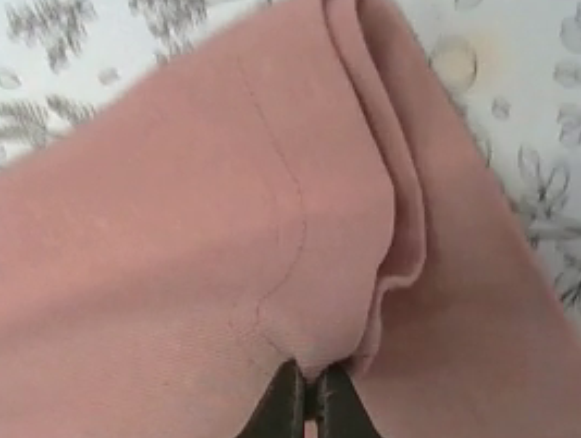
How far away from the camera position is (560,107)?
0.502 ft

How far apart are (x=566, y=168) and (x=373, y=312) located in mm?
47

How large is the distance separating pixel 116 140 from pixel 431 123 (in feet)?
0.242

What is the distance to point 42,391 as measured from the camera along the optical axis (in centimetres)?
21.7

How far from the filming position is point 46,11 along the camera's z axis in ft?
0.646

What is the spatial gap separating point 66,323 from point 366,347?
0.080 metres

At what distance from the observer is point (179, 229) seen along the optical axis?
19.2 cm

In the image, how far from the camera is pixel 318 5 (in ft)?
0.542

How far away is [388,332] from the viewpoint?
0.569 feet

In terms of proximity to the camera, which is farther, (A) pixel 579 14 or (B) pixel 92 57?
(B) pixel 92 57

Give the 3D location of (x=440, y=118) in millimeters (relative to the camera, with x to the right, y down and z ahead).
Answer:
(28, -19, 161)

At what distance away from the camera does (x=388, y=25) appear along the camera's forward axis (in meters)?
0.162

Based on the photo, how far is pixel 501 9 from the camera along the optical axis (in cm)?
15.4

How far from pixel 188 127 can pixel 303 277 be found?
0.041 metres

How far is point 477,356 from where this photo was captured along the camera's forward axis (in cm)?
16.6

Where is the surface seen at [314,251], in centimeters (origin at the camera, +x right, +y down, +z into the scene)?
(0.5, 0.7, 17.7)

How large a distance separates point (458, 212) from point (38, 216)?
10.4 centimetres

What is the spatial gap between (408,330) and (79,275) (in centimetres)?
8.2

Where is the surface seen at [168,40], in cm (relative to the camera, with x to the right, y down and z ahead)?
(-2.6, -3.8, 18.5)
